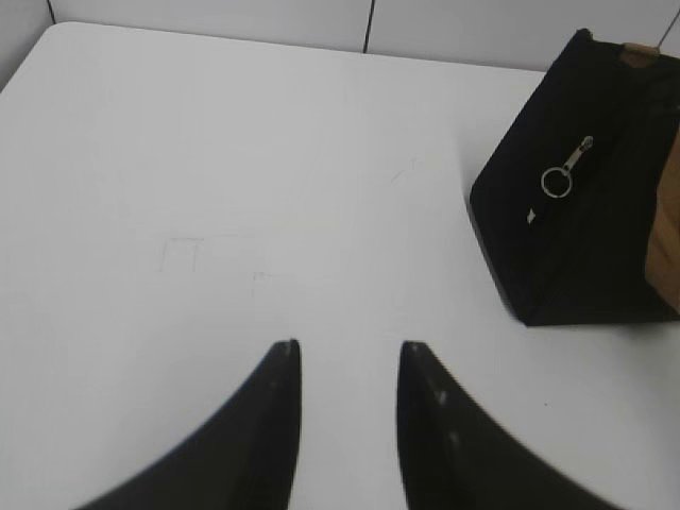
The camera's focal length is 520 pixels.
Q1. Before grasping the bag at 563,199, does the gripper need to go left? Write 1 for yes and 0 for no.
A1. 0

Q2. fingertips to the bag at 563,199, forward component along the gripper's pointing direction only?
A2. 260 mm.

